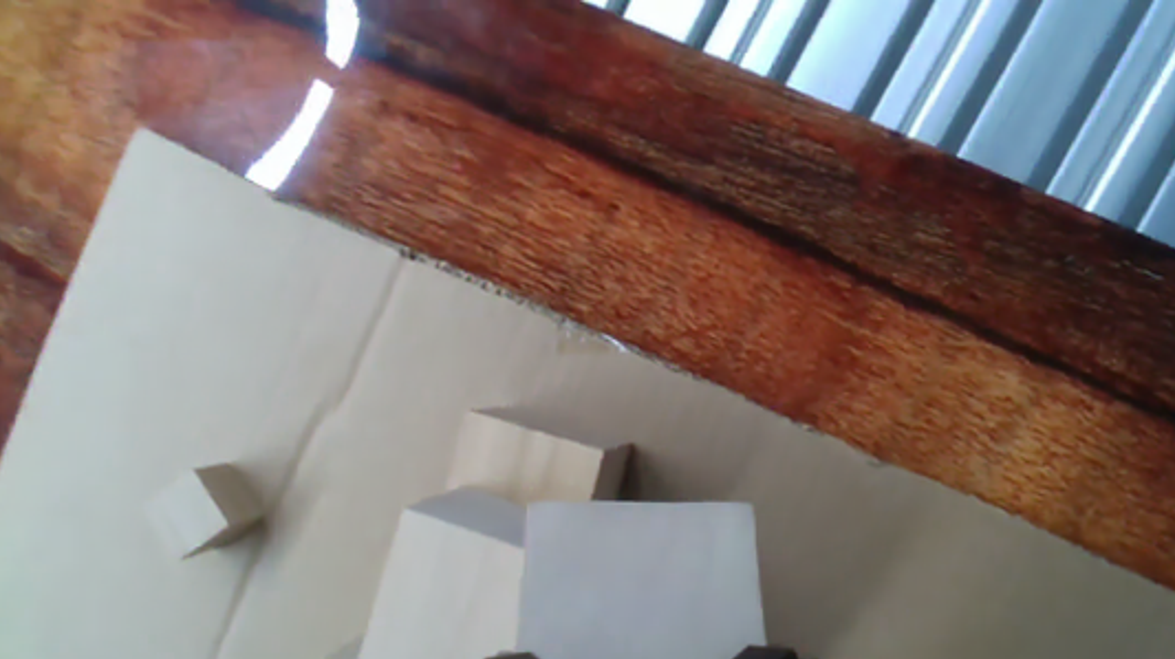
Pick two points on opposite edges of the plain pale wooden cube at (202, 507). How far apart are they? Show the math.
Physical span: about 3.6 cm
Opposite edges: (182, 477), (226, 543)
Span in pixels = sqrt((226 - 182)^2 + (543 - 477)^2) = 79 px
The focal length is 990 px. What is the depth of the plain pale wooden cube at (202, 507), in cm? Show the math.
Distance from the camera = focal length * physical span / span in pixels = 990 * 3.6 / 79 = 45.1 cm
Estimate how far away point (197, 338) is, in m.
0.47
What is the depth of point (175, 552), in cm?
44.5
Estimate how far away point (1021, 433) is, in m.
0.43
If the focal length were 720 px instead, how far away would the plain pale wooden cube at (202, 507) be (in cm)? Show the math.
Distance from the camera = focal length * physical span / span in pixels = 720 * 3.6 / 79 = 32.8 cm
